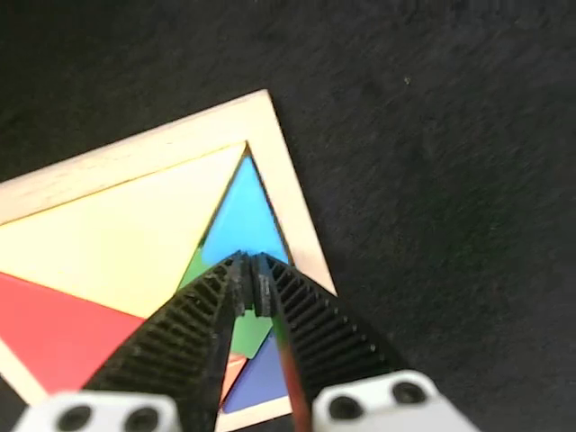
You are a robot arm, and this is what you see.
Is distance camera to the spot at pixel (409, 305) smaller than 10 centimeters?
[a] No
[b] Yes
a
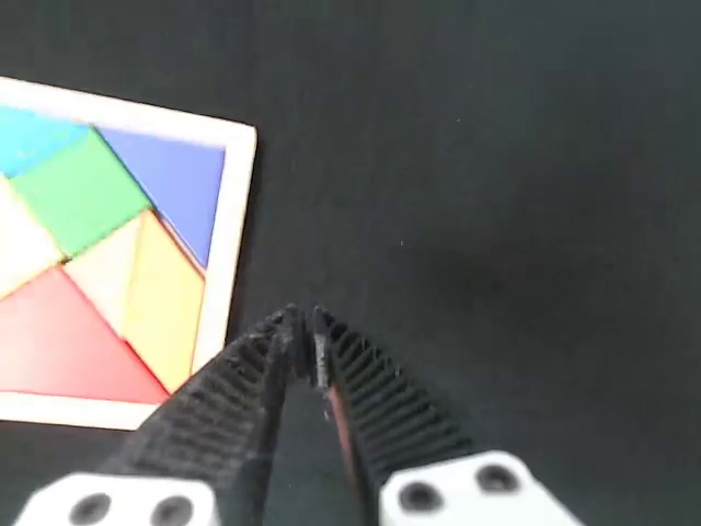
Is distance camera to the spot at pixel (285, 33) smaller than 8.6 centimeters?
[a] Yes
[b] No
b
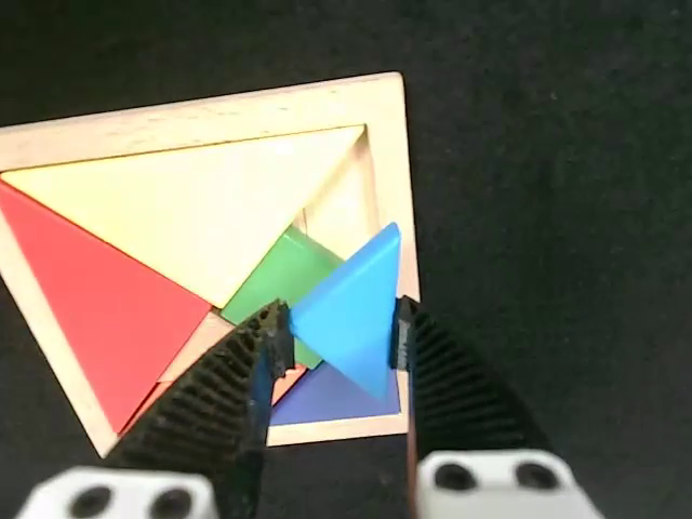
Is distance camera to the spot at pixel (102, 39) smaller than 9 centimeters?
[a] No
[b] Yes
a
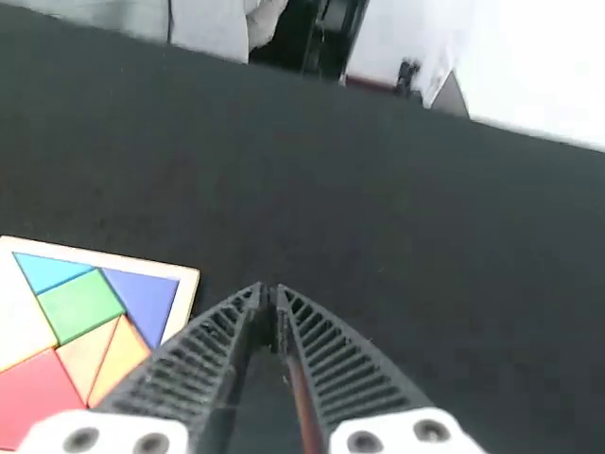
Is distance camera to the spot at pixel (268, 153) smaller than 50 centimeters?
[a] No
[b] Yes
b
